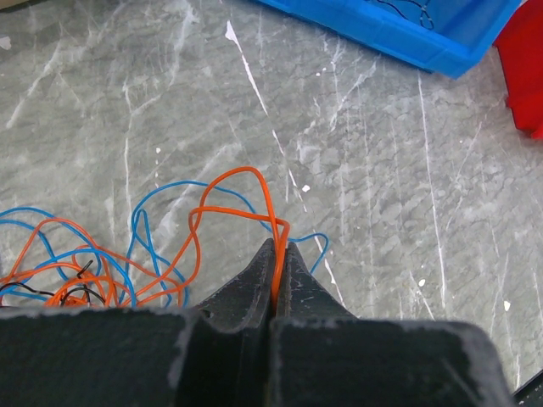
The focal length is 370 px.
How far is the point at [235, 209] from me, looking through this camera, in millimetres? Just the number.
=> 301
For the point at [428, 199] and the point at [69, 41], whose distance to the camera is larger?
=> point at [428, 199]
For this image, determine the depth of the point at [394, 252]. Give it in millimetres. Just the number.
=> 338
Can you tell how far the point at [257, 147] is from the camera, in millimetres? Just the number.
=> 326
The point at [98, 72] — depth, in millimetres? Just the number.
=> 303
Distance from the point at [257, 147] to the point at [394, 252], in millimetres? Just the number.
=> 160
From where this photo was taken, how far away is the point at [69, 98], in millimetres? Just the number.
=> 292
